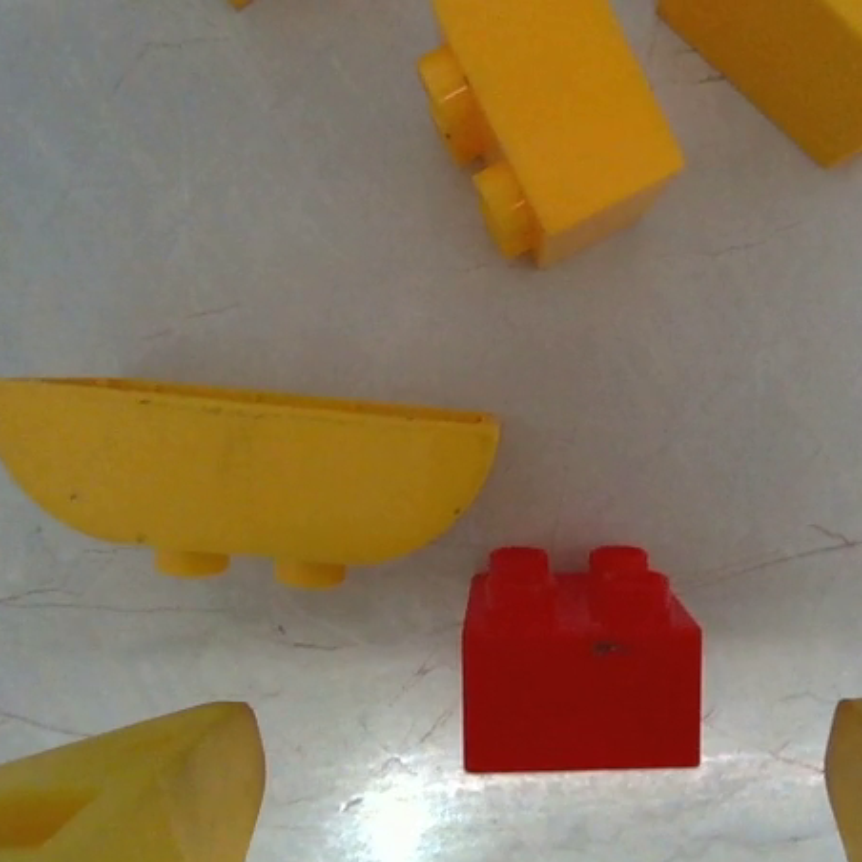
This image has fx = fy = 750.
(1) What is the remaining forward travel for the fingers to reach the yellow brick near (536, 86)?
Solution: ~32 millimeters.
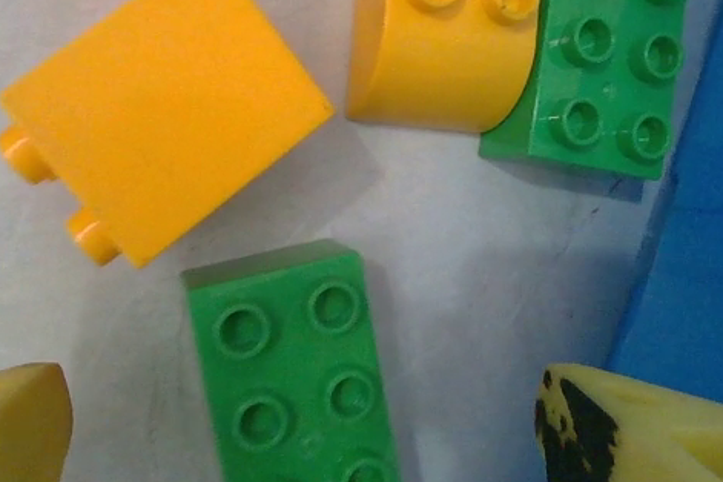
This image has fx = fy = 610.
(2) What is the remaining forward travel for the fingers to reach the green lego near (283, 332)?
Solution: ~14 millimeters.
